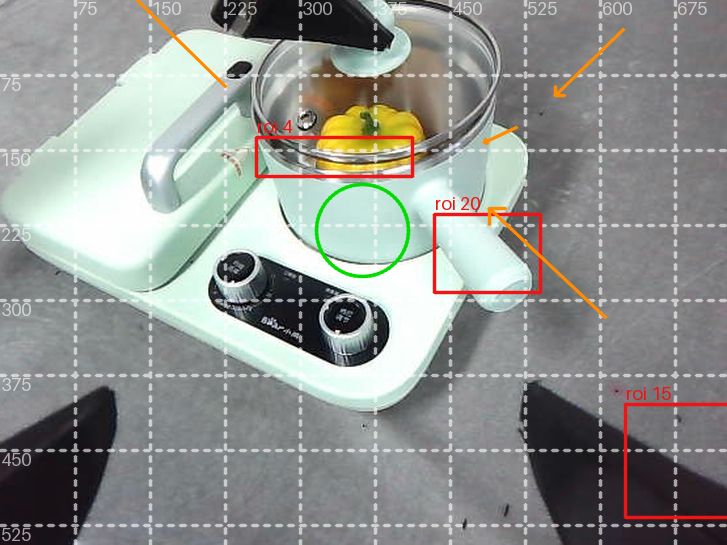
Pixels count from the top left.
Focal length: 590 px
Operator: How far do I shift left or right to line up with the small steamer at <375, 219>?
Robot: right by 3.5 centimetres
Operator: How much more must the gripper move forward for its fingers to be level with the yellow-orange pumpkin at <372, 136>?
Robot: 30.1 centimetres
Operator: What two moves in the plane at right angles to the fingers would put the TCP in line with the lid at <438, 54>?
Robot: right by 7.8 centimetres, up by 5.9 centimetres
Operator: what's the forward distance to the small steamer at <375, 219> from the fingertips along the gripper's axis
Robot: 24.5 centimetres
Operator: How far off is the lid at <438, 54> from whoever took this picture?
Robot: 38.6 centimetres
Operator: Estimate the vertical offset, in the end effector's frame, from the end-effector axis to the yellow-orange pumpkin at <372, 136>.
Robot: up by 0.8 centimetres
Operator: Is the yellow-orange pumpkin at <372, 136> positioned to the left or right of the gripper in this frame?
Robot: right
